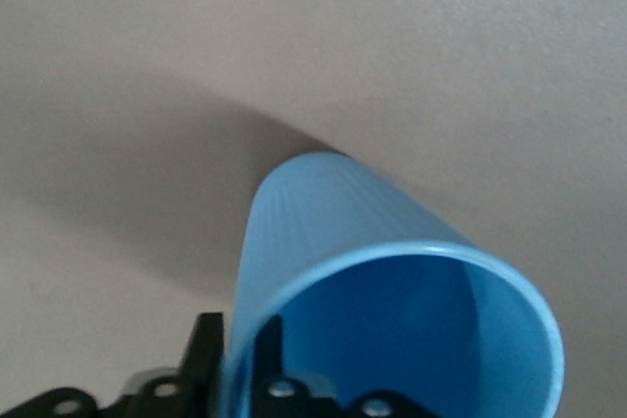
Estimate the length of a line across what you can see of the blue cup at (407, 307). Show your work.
Real size ≈ 7.6 cm
Endpoints: (234, 318), (545, 300)
Size in pixels = √((545 - 234)² + (318 - 300)²) = 312 px
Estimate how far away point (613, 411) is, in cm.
26.0
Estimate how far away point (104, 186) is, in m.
0.221
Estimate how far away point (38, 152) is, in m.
0.216
